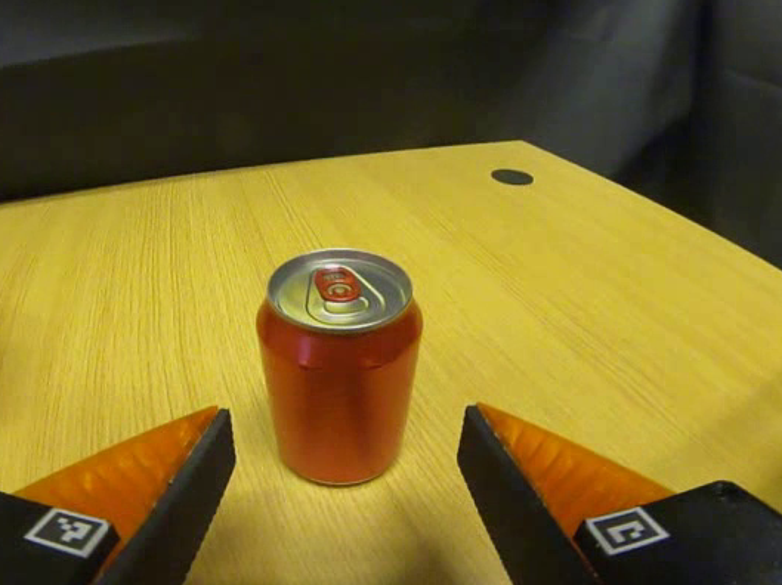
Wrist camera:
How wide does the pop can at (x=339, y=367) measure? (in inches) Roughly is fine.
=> 2
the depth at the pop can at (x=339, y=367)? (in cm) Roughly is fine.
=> 15
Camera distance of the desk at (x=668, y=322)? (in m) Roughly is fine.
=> 0.30
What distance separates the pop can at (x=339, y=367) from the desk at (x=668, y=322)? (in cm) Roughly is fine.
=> 29
